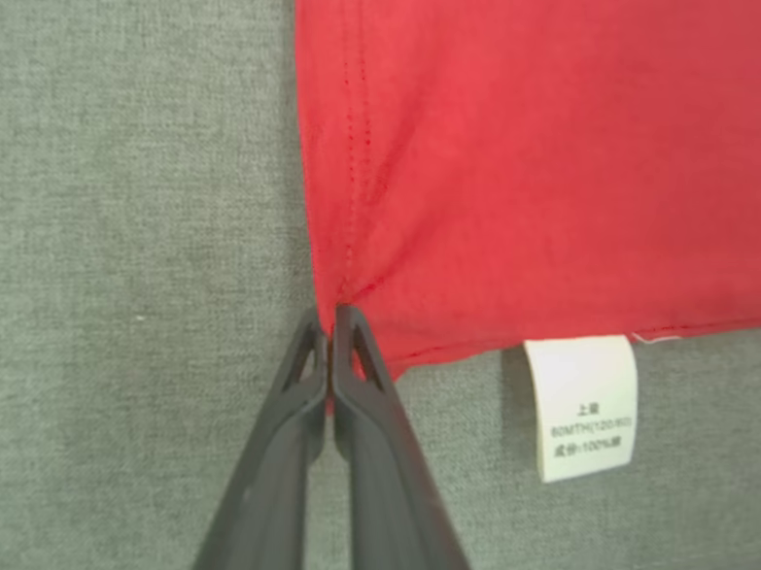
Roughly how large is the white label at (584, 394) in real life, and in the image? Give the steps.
Actual size ≈ 3.1 cm
Opposite edges: (578, 339), (593, 473)
Apparent size = √((593 − 578)² + (473 − 339)²) = 135 px
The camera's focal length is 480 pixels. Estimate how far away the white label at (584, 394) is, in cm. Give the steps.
Depth = focal length × actual size / apparent size = 480 × 3.1 / 135 = 11.0 cm
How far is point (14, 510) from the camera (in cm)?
9.6
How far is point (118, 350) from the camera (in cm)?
10.1
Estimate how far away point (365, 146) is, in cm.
11.3
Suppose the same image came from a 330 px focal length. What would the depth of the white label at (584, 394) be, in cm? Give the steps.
Depth = focal length × actual size / apparent size = 330 × 3.1 / 135 = 7.6 cm
